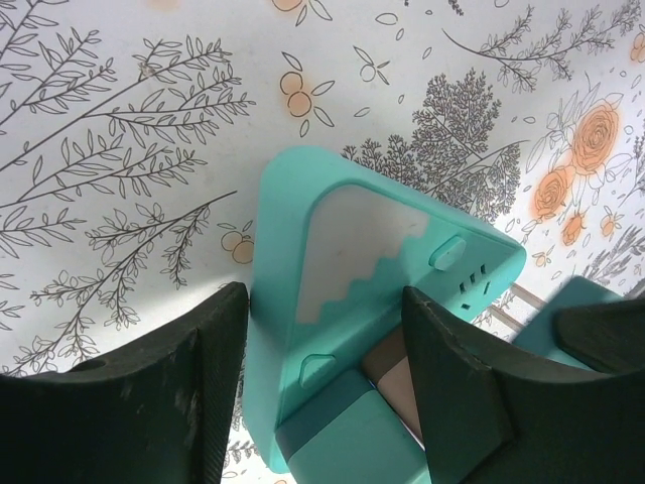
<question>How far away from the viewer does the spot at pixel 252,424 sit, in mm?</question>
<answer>Roughly 165 mm.</answer>
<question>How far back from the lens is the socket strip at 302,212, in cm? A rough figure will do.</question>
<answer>11 cm, roughly.</answer>
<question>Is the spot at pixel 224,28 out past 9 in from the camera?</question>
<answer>No.</answer>
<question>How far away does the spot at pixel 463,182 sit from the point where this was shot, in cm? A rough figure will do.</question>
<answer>About 20 cm from the camera.</answer>
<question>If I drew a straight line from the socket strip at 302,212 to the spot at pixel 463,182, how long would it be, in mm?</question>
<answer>roughly 118 mm</answer>
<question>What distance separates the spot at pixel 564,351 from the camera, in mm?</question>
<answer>I'd estimate 123 mm.</answer>
